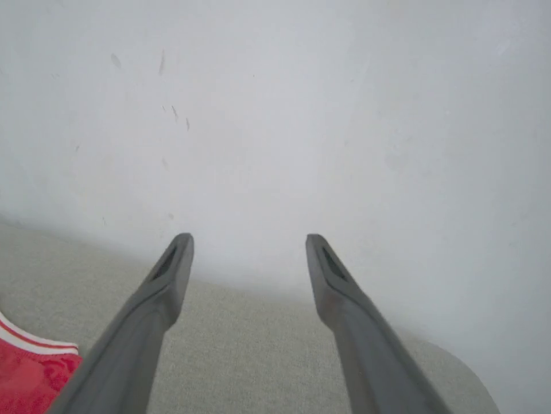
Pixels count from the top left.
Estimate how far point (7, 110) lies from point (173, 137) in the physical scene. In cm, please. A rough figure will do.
approx. 26cm
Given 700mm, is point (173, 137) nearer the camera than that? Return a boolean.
true
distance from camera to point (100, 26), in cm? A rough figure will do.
approx. 30cm
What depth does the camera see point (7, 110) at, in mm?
approx. 366mm
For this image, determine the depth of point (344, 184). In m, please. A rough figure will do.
approx. 0.37m
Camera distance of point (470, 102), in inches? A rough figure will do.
approx. 12in
